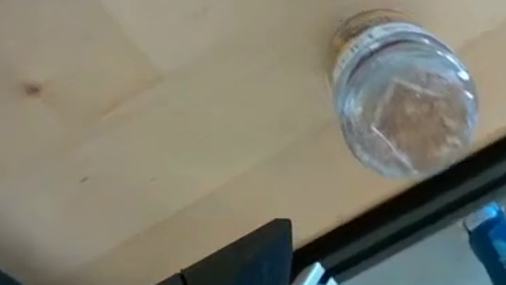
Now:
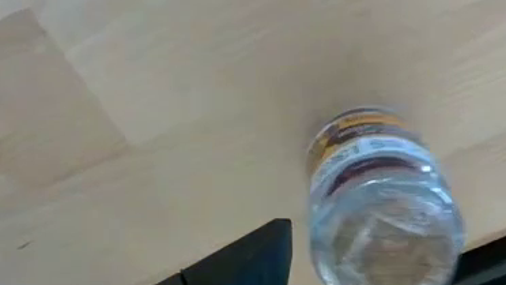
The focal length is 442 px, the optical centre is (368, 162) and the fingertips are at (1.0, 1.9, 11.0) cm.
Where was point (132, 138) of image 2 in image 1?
[161, 64]
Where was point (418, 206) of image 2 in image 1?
[434, 71]
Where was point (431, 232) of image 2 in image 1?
[449, 93]
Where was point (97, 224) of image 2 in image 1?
[143, 152]
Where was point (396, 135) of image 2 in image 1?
[405, 22]
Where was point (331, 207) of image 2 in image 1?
[354, 89]
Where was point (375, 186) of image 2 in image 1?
[392, 60]
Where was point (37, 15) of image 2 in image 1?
out of view
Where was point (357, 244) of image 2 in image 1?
[383, 113]
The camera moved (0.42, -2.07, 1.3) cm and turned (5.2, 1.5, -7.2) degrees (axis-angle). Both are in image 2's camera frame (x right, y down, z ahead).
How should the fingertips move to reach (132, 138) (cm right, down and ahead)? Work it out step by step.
Match in image 1: (161, 64)
Lens distortion: small
Without the rotation = (161, 64) rotated by (-5.2, -1.5, 7.2) degrees = (162, 79)
Shift in y = 79 − 138 = -59 px
Pixels from centre = 79 − 162 = -83 px
Depth = (focal length × move down − pixels from centre × move ahead) / shift = (442 × (-2.07) − (-83) × 1.3) / (-59) = (-914.94 − (-107.9)) / (-59) = -807.04 / (-59) = 13.7 cm
Right of the camera = (x − centre x) × depth / focal length = (132 − 368) × 13.7 / 442 = -7.3 cm
Down from the camera = (y − centre y) × depth / focal length = (138 − 162) × 13.7 / 442 = -0.7 cm
From the fingertips = (right, down, depth) − fingertips = (-7.3, -0.7, 13.7) − (1.0, 1.9, 11.0) = (-8.3, -2.6, 2.7) cm
Between the fingers? no
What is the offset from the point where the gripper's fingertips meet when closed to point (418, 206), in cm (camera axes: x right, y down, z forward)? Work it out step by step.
Match in image 1: (434, 71)
Lens distortion: small
Without the rotation = (434, 71) rotated by (-5.2, -1.5, 7.2) degrees = (430, 120)
Shift in y = 120 − 206 = -86 px
Pixels from centre = 120 − 162 = -42 px
Depth = (focal length × move down − pixels from centre × move ahead) / shift = (442 × (-2.07) − (-42) × 1.3) / (-86) = (-914.94 − (-54.6)) / (-86) = -860.34 / (-86) = 10.0 cm
Right of the camera = (x − centre x) × depth / focal length = (418 − 368) × 10.0 / 442 = 1.1 cm
Down from the camera = (y − centre y) × depth / focal length = (206 − 162) × 10.0 / 442 = 1.0 cm
From the fingertips = (right, down, depth) − fingertips = (1.1, 1.0, 10.0) − (1.0, 1.9, 11.0) = (0.1, -0.9, -1.0) cm
Between the fingers? maybe
